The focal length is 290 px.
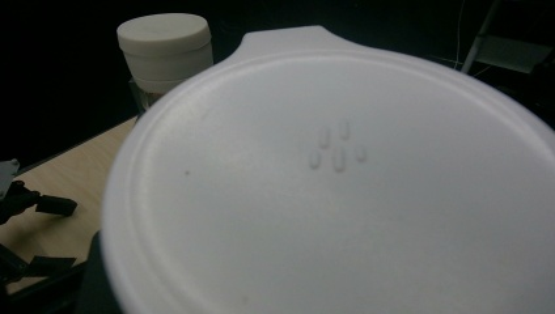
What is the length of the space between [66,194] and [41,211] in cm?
5.7

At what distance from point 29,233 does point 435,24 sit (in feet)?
8.697

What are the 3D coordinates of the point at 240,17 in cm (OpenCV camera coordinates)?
(-14.2, -53.8, 109.6)

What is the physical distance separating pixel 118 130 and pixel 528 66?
2295mm

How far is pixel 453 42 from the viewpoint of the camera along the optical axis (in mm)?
2212

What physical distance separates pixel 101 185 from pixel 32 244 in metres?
0.107

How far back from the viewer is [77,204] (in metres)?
0.394

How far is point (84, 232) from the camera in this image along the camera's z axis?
0.360 m

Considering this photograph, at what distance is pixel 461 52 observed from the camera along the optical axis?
222.7 centimetres

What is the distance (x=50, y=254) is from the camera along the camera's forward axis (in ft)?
1.105

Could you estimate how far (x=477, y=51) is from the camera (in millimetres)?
2059

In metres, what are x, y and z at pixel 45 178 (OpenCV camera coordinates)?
(-0.355, 0.034, 0.432)

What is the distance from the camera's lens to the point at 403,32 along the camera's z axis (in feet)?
7.631

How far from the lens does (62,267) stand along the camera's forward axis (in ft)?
0.997

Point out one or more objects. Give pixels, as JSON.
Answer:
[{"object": "standing jar", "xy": [166, 49]}]
